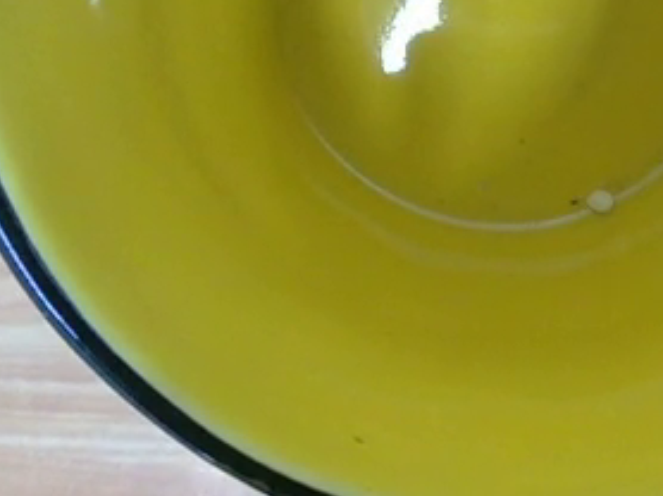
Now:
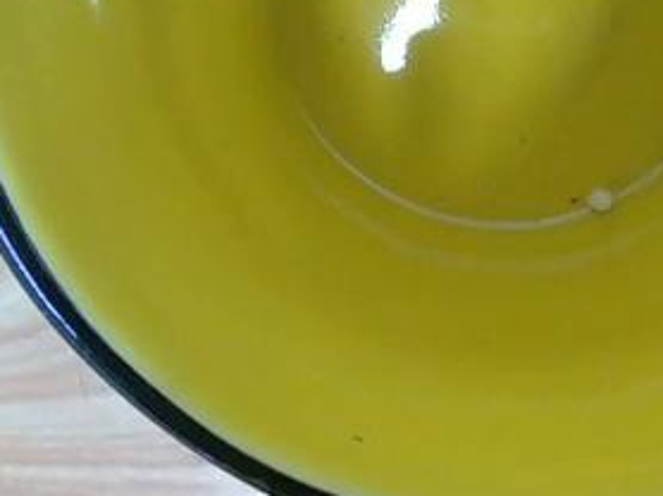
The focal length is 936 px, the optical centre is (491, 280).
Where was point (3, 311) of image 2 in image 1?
hidden
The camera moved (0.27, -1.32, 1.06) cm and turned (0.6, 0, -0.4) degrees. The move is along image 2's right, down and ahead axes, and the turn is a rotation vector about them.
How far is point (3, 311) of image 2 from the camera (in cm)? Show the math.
In image 1: hidden, so can't triangulate
Depth by eye: about 16.7 cm
